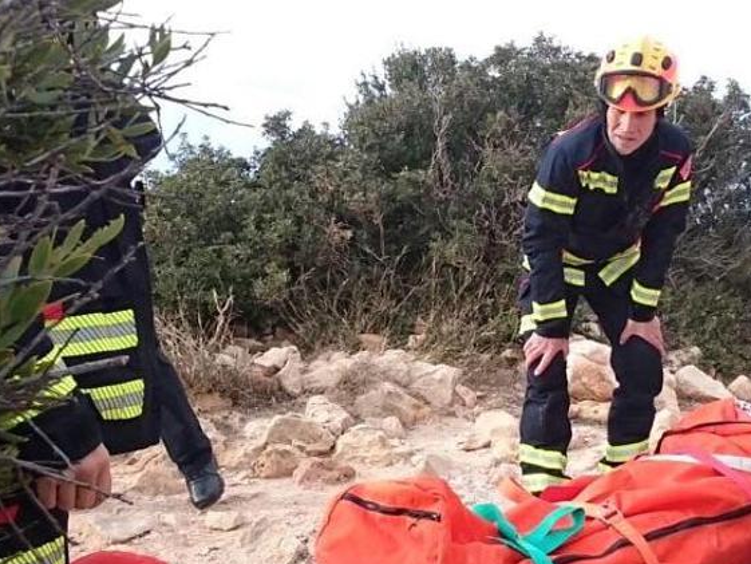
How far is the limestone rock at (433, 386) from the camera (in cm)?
632.0
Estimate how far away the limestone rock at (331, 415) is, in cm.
566.8
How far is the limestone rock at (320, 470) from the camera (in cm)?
485.9
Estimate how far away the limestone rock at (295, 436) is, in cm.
528.1
